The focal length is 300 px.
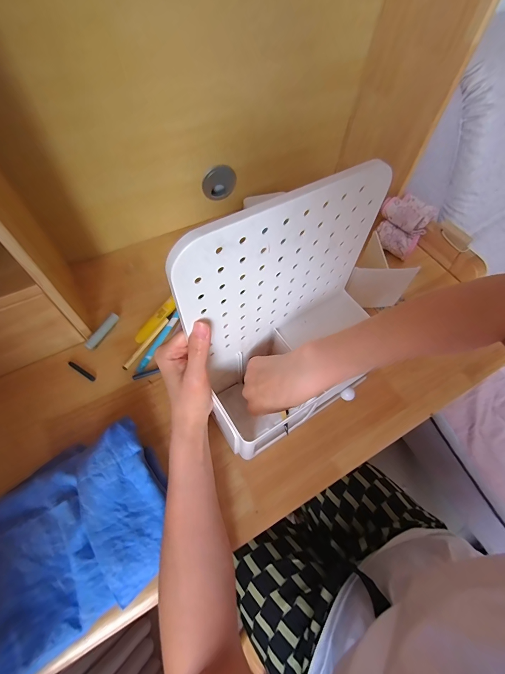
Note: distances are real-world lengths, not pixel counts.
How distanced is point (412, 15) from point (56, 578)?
2.761 feet

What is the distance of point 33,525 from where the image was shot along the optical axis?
0.34 meters

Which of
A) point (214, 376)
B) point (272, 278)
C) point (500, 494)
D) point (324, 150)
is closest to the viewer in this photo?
point (272, 278)

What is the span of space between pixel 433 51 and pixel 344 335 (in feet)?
1.52

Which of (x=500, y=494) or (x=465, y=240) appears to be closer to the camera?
(x=465, y=240)

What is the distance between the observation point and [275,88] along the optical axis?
1.650 feet

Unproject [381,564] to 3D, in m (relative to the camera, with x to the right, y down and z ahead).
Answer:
(0.194, 0.340, 0.456)

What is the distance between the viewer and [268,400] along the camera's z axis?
334mm

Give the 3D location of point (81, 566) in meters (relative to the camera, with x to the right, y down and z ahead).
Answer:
(-0.174, 0.233, 0.310)

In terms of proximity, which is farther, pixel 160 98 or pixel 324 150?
pixel 324 150

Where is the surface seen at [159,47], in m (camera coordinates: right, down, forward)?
(-0.123, -0.383, 0.403)

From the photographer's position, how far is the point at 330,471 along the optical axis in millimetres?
391

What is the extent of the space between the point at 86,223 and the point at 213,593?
1.768 feet

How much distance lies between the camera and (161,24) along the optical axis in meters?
0.39

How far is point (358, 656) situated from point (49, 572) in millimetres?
324

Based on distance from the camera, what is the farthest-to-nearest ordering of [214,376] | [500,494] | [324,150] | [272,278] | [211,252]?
1. [500,494]
2. [324,150]
3. [214,376]
4. [272,278]
5. [211,252]

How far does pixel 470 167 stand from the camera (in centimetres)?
60.3

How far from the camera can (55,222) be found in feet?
1.57

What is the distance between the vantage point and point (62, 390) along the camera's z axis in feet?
1.42

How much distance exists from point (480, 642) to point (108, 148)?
67.8cm

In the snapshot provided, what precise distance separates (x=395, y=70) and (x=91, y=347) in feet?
2.14

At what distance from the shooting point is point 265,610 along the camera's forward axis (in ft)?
1.62

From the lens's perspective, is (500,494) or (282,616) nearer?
(282,616)
